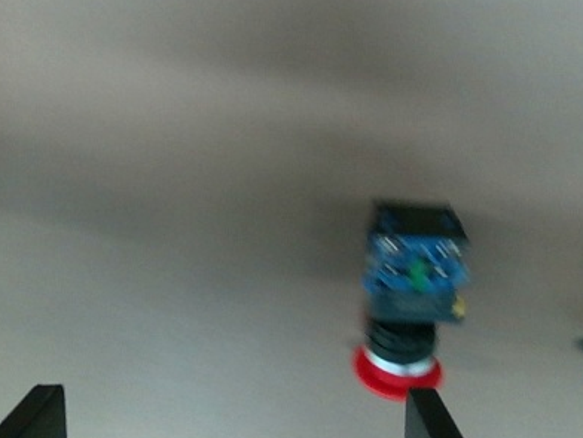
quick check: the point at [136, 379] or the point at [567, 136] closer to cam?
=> That's the point at [567, 136].
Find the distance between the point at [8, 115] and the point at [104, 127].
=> About 39 millimetres apart.
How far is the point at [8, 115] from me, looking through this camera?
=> 224 millimetres from the camera.
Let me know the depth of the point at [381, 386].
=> 268 millimetres.
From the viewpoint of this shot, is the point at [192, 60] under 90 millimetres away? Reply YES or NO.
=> NO
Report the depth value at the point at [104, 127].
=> It's roughly 227 millimetres from the lens.
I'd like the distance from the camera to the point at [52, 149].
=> About 232 millimetres from the camera.
